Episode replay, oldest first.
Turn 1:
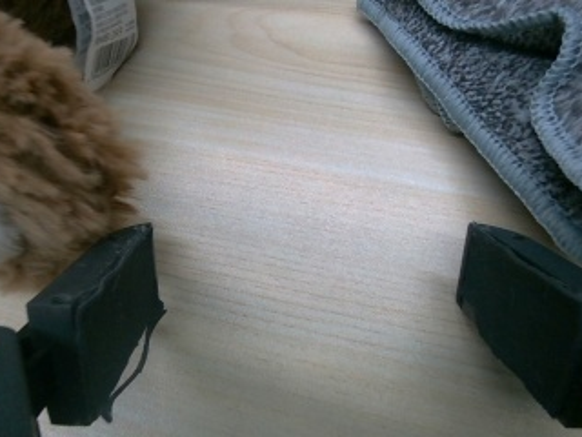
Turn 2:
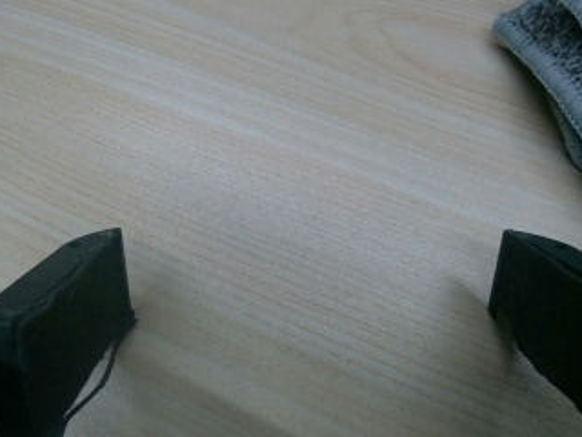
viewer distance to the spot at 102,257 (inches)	2.8
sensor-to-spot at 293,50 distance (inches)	5.6
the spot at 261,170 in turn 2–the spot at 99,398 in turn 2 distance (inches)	2.8
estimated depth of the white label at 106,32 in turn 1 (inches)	5.1
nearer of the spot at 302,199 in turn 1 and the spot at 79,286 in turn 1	spot at 79,286 in turn 1
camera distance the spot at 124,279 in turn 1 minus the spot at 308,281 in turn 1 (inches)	-1.4
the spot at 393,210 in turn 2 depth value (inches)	4.4
